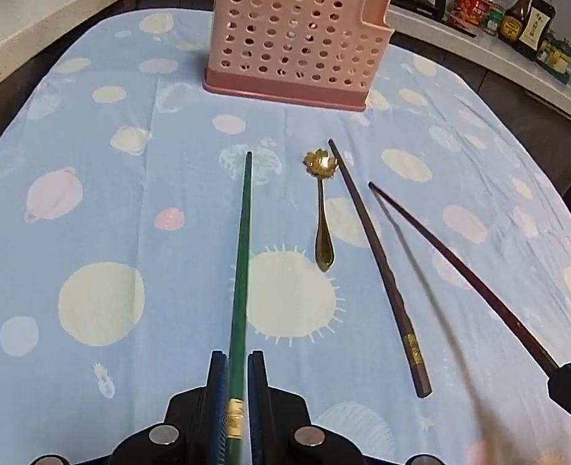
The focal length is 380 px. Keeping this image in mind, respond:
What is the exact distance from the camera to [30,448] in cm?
12.4

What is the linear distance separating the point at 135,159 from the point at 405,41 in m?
0.698

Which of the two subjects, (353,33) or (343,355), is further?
(353,33)

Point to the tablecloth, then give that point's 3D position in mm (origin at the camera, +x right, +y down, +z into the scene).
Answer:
[125,183], at (-112, -36, 249)

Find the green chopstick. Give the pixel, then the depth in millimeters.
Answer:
[240,257], 230 millimeters

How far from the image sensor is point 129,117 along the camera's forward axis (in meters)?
0.304

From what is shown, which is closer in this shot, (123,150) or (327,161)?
(123,150)

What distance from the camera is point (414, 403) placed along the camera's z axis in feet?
0.631

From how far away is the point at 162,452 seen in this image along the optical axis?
0.065 m

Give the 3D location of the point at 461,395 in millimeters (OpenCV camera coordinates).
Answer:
(113, 98, 202)

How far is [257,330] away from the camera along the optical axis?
20.1 cm

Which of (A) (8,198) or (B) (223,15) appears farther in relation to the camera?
(B) (223,15)

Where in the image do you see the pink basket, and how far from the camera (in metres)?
(291,43), 0.337 metres

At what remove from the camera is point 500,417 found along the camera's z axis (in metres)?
0.196

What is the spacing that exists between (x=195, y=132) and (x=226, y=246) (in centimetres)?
12.5

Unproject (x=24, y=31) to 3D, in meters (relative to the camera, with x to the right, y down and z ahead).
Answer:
(-0.277, -0.234, 0.301)

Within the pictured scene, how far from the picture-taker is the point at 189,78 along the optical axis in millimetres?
375

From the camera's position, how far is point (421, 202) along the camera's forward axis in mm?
321

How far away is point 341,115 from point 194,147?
17.6 centimetres

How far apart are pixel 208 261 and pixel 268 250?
0.131 ft
